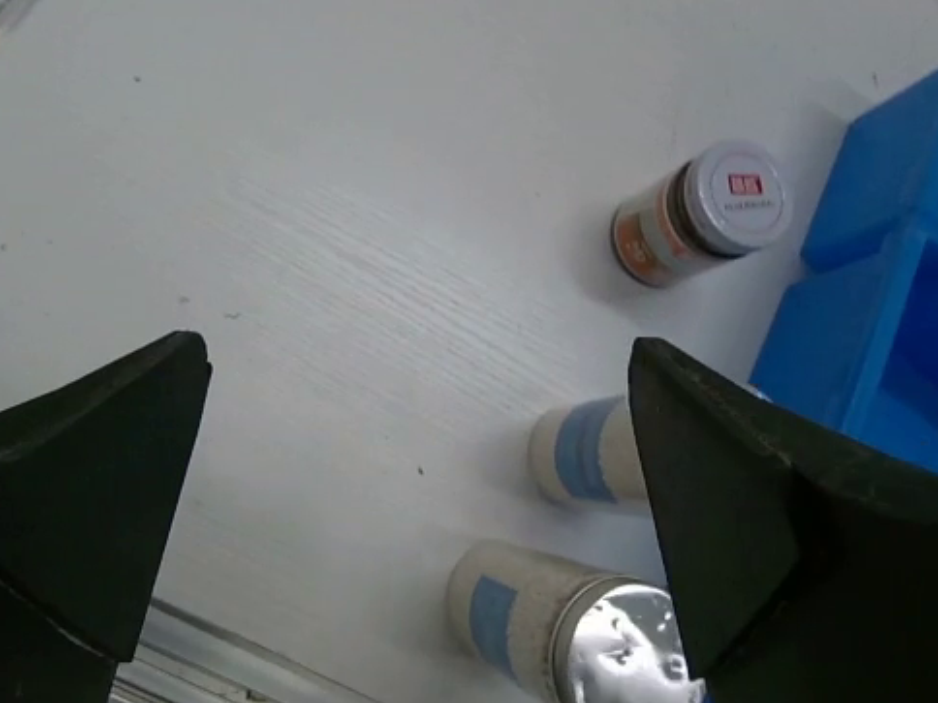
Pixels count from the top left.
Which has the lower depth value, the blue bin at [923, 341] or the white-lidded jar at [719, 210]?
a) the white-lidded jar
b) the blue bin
a
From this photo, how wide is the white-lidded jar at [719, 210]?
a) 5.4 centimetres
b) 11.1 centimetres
a
